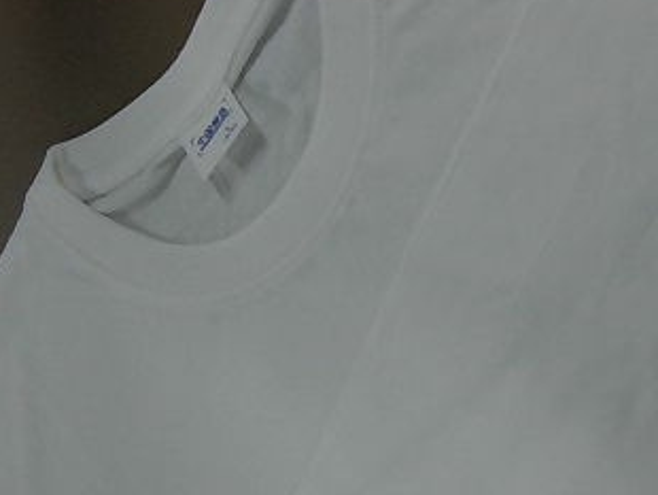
range to the spot at pixel 646,236 (centimeters) = 29
range to the spot at pixel 351,317 (centimeters) = 35
range to the spot at pixel 340,18 (centimeters) = 35
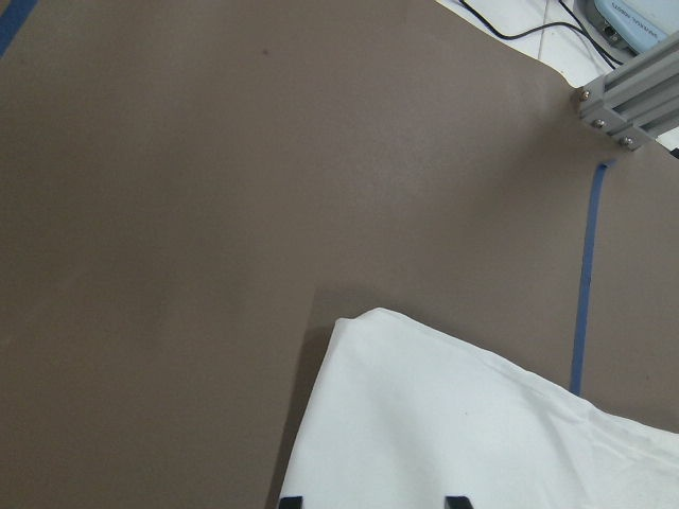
range to the spot at pixel 510,41 (centimeters) = 55
range to the spot at pixel 151,83 (centimeters) = 27
range to the spot at pixel 474,295 (centimeters) = 32
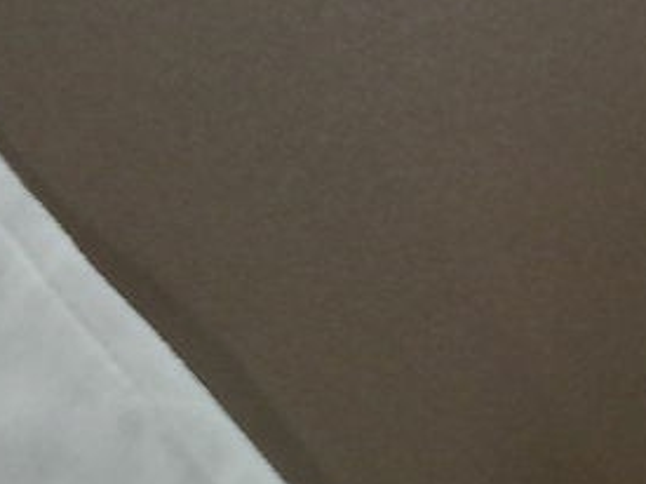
range to the spot at pixel 257,388 (centimeters) = 17
range to the spot at pixel 231,466 (centimeters) = 17
range to the spot at pixel 414,200 (centimeters) = 17
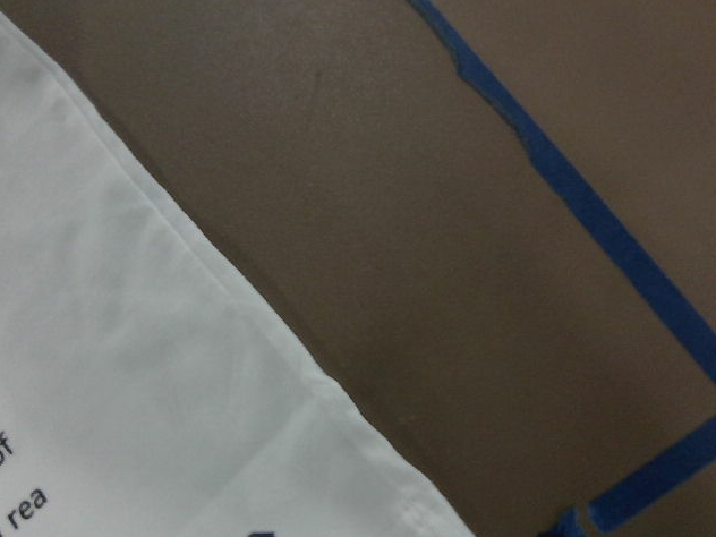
range to the spot at pixel 48,416 (centimeters) = 19
range to the spot at pixel 394,374 (centimeters) = 18
range to the spot at pixel 629,478 (centimeters) = 16
